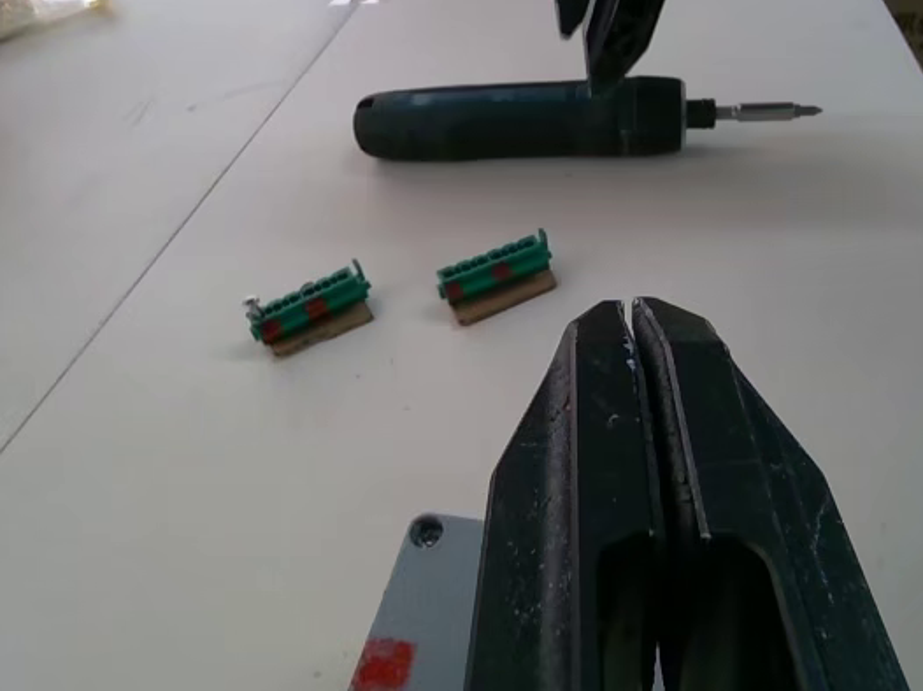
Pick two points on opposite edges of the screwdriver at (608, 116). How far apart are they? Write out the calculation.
Actual span ≈ 25.0 cm
Opposite edges: (355, 124), (819, 111)
Apparent span = √((819 - 355)² + (124 - 111)²) = 464 px
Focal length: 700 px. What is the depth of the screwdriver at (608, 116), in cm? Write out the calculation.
Depth = focal length · actual span / apparent span = 700 · 25.0 / 464 = 37.7 cm
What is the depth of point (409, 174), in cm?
37.1
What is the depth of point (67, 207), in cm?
38.0
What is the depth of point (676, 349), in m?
0.08
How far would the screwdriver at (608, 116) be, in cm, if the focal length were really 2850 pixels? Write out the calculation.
Depth = focal length · actual span / apparent span = 2850 · 25.0 / 464 = 153.6 cm
